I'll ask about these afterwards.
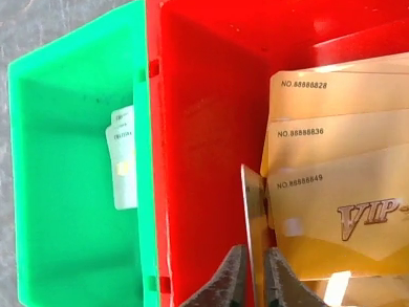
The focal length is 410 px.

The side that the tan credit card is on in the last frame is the right.
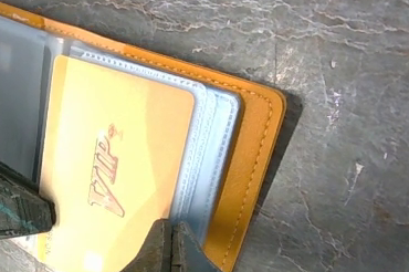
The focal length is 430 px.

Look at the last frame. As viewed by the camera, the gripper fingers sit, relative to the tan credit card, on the right.
